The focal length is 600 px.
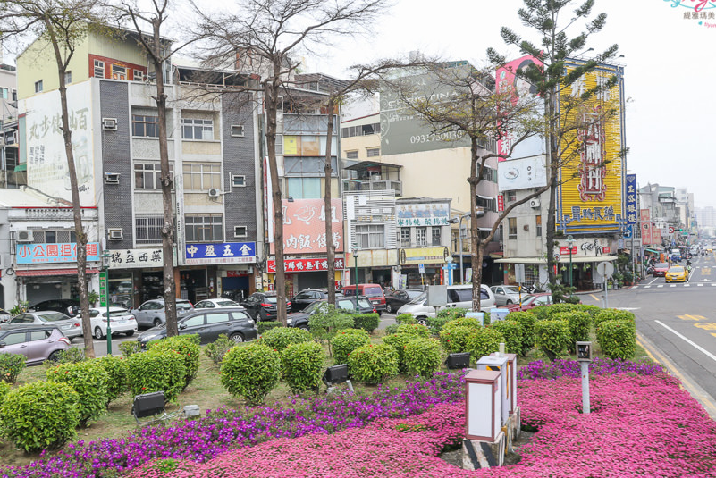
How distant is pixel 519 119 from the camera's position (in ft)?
73.4

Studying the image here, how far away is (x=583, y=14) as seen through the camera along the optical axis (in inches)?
978

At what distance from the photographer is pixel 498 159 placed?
2215 inches

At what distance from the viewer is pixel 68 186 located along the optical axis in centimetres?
3784

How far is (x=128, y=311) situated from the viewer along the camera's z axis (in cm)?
2893

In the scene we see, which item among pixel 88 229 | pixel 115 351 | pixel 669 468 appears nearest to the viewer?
pixel 669 468

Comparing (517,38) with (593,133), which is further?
(593,133)

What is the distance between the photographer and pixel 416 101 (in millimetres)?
21736

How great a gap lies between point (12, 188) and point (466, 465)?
135 feet

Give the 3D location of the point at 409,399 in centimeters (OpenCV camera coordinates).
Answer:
(89, 278, 1039)

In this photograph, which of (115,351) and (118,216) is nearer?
(115,351)

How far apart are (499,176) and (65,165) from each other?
3529cm

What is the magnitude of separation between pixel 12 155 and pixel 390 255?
27.3 meters

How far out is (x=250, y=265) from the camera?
41346mm

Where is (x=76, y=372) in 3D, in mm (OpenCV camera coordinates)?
(-4326, 2045, 9130)

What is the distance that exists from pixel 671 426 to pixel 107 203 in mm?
34881

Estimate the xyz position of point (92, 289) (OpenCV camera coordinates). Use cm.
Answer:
(-1594, 301, 3584)

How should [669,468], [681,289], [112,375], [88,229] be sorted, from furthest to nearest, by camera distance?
1. [681,289]
2. [88,229]
3. [112,375]
4. [669,468]

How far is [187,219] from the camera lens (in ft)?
128

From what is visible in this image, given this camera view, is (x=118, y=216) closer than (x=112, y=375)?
No

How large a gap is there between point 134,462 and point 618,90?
2239 inches

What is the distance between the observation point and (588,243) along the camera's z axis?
171ft

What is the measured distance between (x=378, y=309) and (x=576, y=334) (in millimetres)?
17978
